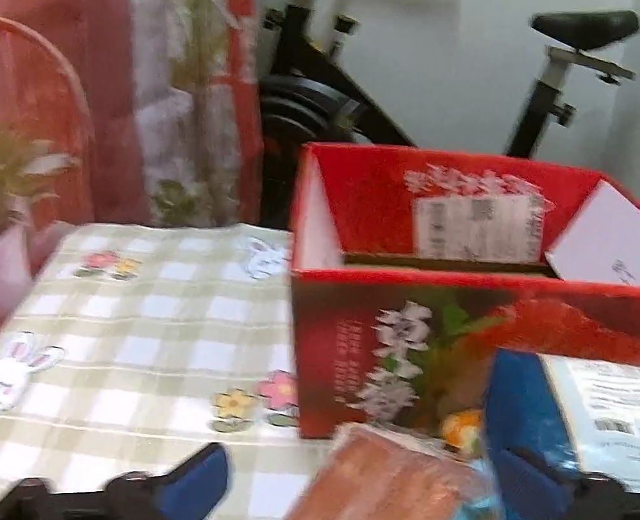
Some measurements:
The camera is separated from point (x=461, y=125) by 50.3 in.
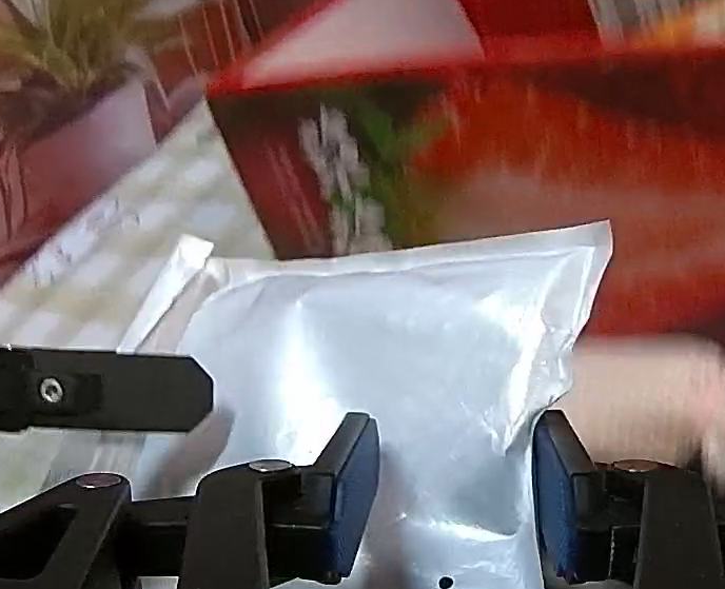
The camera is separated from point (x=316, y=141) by 12.2 in.
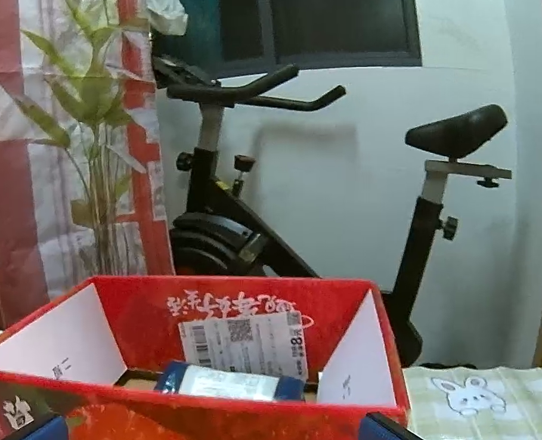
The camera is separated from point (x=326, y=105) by 48.4 in.
